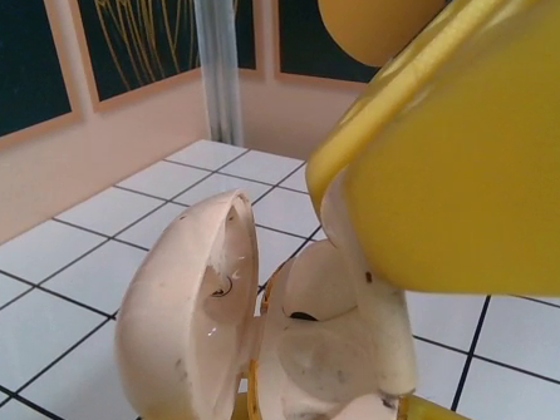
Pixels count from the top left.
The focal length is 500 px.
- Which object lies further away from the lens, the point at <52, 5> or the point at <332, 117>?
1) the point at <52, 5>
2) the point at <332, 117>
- 2
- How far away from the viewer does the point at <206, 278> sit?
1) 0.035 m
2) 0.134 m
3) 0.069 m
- 3
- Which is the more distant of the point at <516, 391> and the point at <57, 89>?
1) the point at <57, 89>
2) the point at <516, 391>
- 1
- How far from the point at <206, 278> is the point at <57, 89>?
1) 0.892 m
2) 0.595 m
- 2
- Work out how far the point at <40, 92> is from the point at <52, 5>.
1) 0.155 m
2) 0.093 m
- 2
